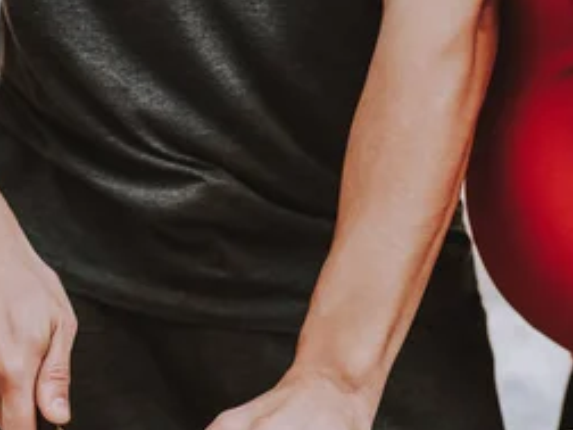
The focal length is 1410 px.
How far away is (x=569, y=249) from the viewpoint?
1348mm

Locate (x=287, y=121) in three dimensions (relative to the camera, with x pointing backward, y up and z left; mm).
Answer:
(-1570, 104, -1)

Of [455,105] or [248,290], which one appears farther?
[248,290]

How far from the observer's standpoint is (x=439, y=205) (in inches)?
52.2

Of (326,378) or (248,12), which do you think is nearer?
(326,378)

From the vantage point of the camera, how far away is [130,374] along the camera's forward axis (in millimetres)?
1628

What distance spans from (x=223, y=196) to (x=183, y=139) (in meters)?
0.08

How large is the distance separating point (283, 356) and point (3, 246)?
381 millimetres

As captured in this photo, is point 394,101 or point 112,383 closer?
point 394,101

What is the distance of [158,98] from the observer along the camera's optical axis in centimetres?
154

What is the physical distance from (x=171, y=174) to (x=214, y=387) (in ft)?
0.84

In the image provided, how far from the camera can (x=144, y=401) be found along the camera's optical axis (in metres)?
1.64

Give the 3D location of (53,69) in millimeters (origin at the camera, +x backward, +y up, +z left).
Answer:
(-1564, 163, 261)

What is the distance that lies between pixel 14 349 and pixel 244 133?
1.25 ft

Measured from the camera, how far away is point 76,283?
160cm

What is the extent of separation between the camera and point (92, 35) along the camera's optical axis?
5.00 feet

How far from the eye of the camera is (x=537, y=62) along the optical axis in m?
1.39

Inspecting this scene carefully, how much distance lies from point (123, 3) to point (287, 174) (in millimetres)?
261

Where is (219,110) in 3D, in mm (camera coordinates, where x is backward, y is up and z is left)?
(-1541, 115, 74)

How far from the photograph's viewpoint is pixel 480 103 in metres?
1.37

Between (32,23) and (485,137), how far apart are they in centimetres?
51
